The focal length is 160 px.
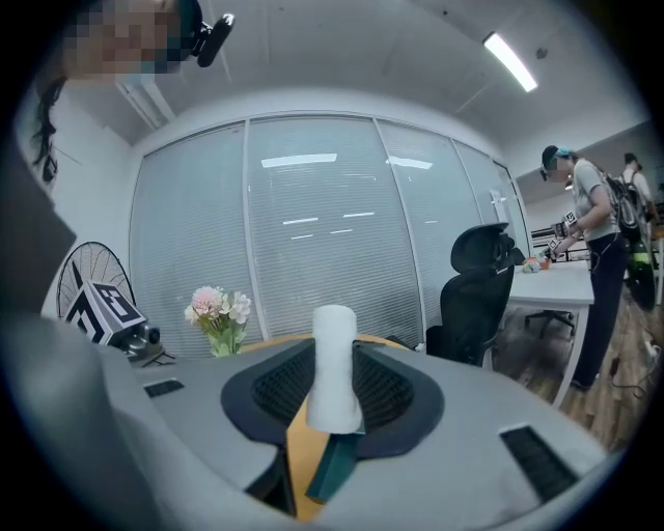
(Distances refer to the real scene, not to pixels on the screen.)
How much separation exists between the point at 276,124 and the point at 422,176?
134.4 cm

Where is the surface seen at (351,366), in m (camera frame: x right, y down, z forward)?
(0.013, 0.075, 0.101)

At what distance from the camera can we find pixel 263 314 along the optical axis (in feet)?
2.930

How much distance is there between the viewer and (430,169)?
4.058 ft

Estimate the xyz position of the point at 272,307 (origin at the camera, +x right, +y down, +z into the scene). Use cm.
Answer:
(-37.4, 27.5, 91.5)

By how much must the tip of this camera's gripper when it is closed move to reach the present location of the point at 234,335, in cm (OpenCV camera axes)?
(-20.1, 10.1, 17.7)

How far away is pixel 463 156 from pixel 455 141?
233 millimetres

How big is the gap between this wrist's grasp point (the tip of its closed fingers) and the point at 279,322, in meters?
0.930

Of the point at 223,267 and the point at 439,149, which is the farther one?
the point at 439,149

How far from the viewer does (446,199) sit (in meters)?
1.246

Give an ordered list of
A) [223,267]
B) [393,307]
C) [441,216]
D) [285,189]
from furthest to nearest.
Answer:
[441,216] → [393,307] → [285,189] → [223,267]

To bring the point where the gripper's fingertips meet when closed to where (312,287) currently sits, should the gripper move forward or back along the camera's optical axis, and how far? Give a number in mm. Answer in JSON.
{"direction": "forward", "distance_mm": 862}

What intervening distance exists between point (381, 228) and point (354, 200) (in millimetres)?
278

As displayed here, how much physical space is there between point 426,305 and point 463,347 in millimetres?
655

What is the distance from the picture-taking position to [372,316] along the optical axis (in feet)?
3.387

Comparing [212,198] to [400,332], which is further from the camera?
[400,332]

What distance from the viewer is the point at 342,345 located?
0.349 feet

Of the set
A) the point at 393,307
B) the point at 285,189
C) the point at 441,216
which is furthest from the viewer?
the point at 441,216

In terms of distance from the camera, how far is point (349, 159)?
107.3cm

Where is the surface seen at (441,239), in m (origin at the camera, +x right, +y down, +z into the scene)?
(0.946, -0.211, 1.191)

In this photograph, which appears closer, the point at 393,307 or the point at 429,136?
the point at 393,307

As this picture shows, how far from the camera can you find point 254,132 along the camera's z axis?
94.9 centimetres

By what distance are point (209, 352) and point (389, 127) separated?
7.820 feet

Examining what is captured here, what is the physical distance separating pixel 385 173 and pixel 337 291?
3.273ft

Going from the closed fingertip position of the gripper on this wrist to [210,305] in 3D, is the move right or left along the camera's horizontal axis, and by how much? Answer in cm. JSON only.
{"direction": "left", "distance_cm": 23.8}

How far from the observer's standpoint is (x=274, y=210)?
37.35 inches

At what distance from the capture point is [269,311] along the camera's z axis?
91.0 centimetres
